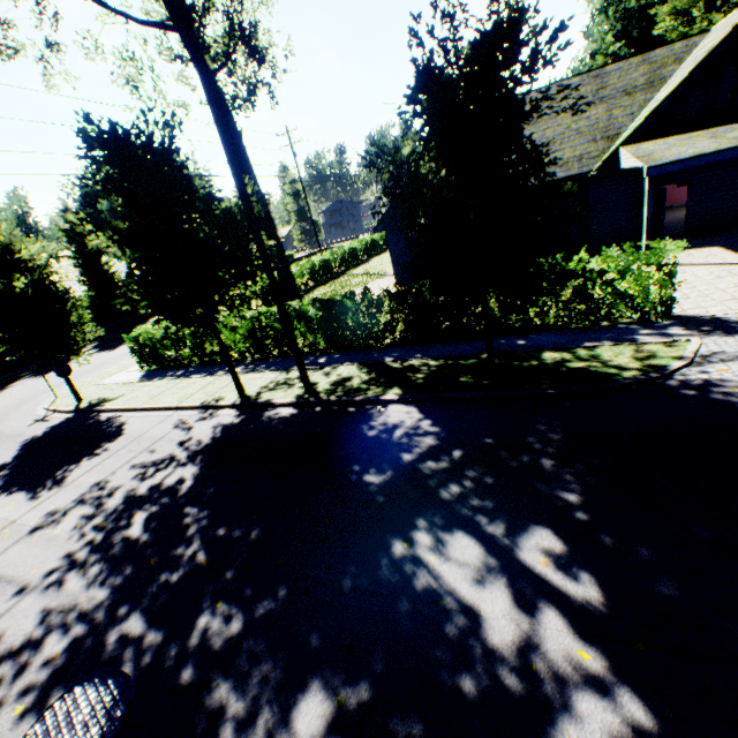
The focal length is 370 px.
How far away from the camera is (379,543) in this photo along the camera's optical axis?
4.86 m

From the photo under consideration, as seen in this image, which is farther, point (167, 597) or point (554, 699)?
point (167, 597)

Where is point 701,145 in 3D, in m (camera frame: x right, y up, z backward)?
(10.81, 7.25, -11.99)

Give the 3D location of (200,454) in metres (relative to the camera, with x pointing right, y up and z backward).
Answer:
(-3.78, -1.92, -8.25)

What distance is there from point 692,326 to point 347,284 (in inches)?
788

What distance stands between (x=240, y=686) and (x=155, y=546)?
3.06 m

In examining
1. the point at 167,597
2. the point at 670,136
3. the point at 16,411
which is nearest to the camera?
the point at 167,597

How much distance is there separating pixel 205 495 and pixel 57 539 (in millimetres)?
2709

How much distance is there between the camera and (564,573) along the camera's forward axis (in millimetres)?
3939

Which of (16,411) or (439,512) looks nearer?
(439,512)

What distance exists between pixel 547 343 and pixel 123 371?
17.5 meters

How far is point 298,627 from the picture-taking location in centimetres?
406

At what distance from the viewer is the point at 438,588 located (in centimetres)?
411

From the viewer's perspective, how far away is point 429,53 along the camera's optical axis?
5.57 metres

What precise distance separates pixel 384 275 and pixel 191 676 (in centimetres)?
2403

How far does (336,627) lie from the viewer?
3965 millimetres

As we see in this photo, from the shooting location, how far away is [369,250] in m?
39.7

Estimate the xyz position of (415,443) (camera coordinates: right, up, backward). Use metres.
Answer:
(0.85, -1.36, -6.73)

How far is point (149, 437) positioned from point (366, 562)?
776 cm

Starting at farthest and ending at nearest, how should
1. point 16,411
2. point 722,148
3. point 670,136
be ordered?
point 16,411
point 670,136
point 722,148

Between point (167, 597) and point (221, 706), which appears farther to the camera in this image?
point (167, 597)

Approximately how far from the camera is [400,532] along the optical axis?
4.95m

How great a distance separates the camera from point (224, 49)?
542 inches
